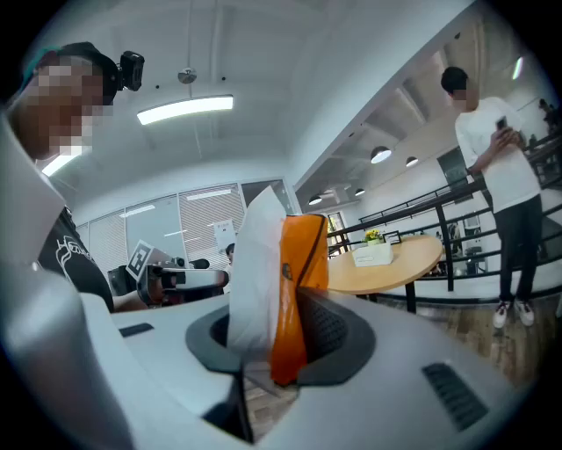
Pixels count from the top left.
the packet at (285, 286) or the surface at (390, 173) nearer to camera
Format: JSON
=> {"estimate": "packet at (285, 286)"}
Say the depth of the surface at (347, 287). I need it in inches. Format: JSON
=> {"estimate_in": 22.5}
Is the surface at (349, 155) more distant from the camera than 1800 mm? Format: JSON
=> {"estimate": true}
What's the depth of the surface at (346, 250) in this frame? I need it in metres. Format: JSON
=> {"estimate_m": 1.801}
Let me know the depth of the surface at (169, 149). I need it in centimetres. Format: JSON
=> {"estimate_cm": 183.3}
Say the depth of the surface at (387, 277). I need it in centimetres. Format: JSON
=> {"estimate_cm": 49.2}
